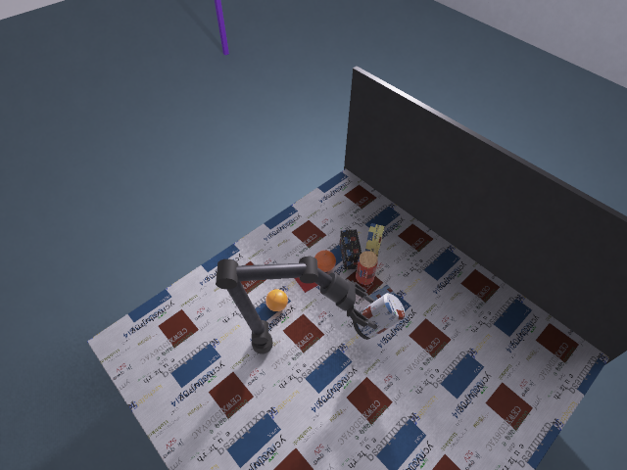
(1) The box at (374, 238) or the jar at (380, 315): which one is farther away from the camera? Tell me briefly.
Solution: The more distant is the box.
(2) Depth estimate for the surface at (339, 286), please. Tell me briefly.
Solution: Around 1.17 m.
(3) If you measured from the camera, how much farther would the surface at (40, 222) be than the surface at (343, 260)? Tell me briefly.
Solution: I'd say 0.90 m.
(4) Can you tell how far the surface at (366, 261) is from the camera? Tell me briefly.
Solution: Maybe 1.44 m.
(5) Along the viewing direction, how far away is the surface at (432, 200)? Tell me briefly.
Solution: Approximately 1.59 m.
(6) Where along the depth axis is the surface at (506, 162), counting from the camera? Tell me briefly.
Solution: 1.26 m.
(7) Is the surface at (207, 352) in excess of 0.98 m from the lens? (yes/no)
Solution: yes
